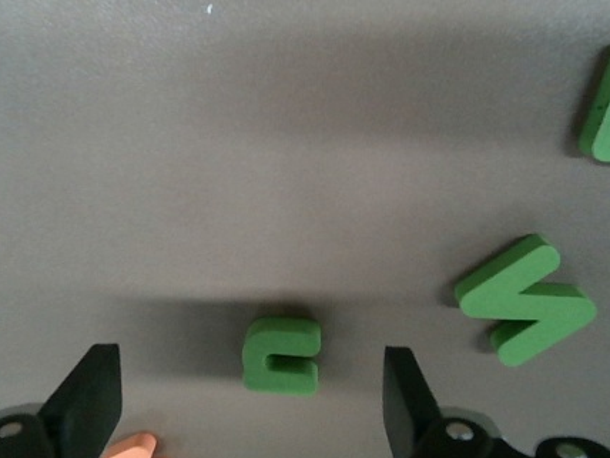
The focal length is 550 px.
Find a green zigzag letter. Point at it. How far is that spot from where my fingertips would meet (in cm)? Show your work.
Where the fingertips would meet: pixel (250, 386), depth ≈ 16.4 cm
Green zigzag letter: pixel (539, 314), depth ≈ 16.3 cm
Forward = object depth − fingertip depth = 16.3 − 16.4 = -0.1 cm
Right of the fingertips ≈ 8.6 cm
Down from the fingertips ≈ -2.2 cm
Distance = √(forward² + right² + down²) = √((-0.1)² + 8.6² + (-2.2)²) = 8.9 cm
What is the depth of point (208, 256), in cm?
17.3
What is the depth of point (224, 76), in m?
0.159
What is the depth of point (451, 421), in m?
0.113
